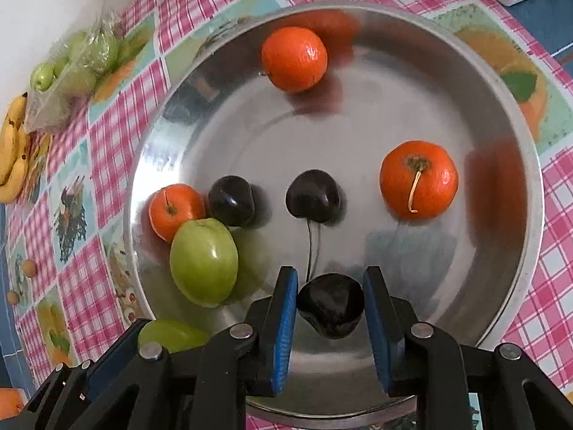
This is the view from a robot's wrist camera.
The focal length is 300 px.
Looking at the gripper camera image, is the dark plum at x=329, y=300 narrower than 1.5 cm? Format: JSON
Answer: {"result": false}
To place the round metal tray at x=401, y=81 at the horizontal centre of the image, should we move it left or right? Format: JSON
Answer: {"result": "left"}
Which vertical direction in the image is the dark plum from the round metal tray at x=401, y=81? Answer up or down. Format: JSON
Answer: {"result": "down"}
